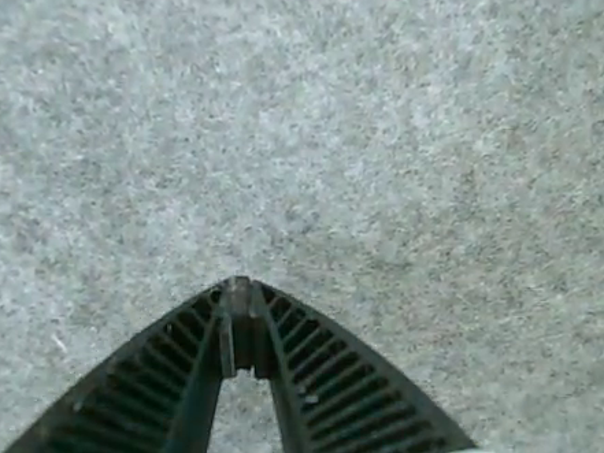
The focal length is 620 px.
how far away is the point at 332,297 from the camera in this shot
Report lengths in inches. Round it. 6 inches
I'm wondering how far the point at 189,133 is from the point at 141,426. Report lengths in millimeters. 74 millimeters
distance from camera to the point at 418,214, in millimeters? 155 millimeters
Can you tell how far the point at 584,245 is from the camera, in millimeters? 163 millimeters
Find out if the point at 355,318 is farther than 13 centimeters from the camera yes
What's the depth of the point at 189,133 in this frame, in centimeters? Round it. 14 centimeters
